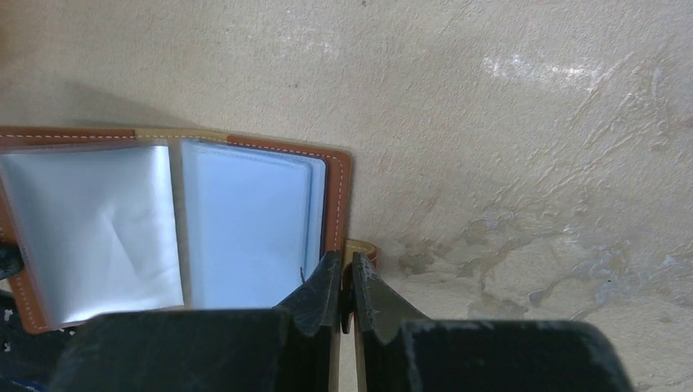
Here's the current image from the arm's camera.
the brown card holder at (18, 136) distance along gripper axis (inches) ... 1.8
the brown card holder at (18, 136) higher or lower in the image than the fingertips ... higher
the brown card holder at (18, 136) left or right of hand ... left
